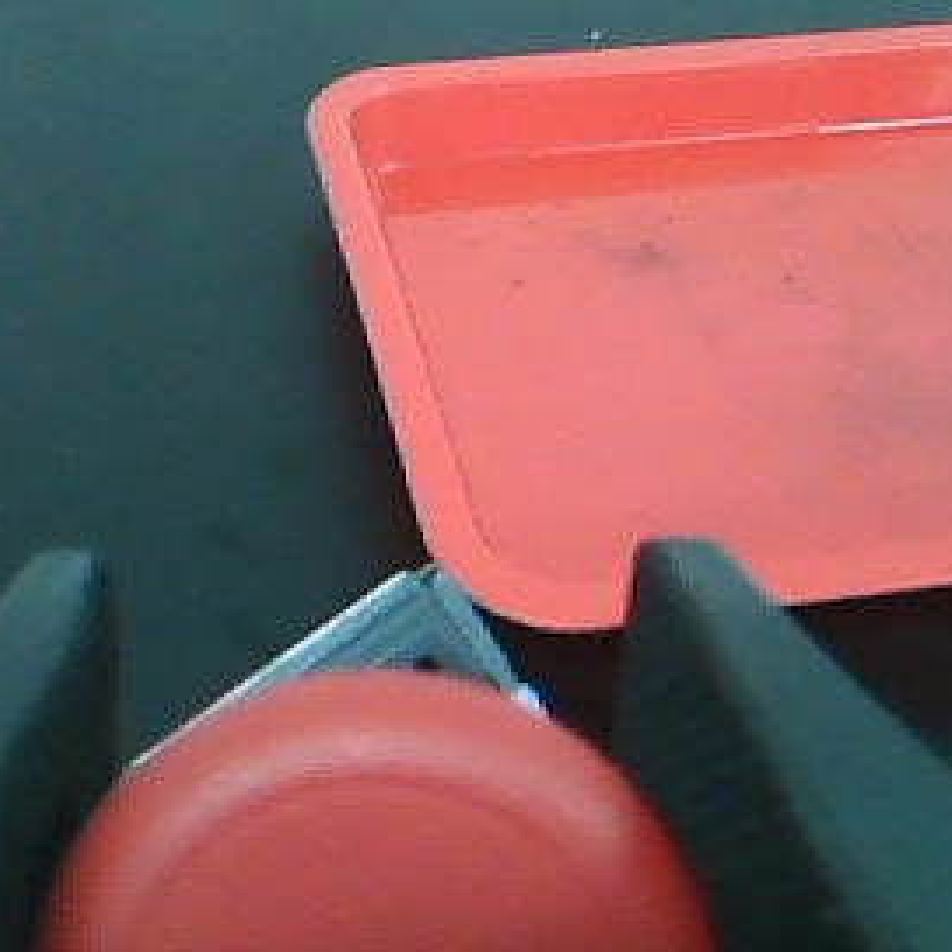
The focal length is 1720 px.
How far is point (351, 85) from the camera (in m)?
0.616
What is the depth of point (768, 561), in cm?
43.8
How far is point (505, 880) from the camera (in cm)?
9.0
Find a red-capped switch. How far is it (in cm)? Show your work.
Location: (379, 918)
Endpoints: (50, 908), (701, 908)
Size in pixels = 701 - 50 = 651 px
Actual size ~ 3.6 cm
Distance = focal length * actual size / size in pixels = 1720 * 3.6 / 651 = 9.5 cm
